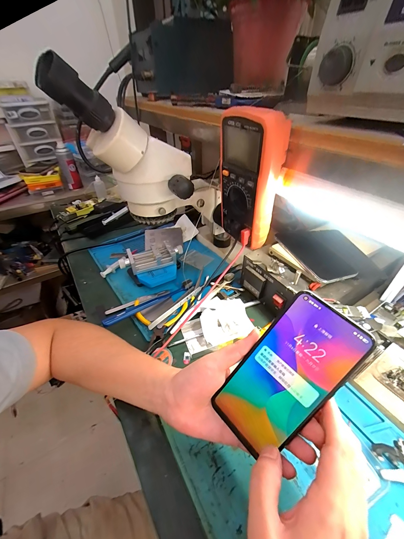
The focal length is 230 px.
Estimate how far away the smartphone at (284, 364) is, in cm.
21.4
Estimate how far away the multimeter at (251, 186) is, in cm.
32.2
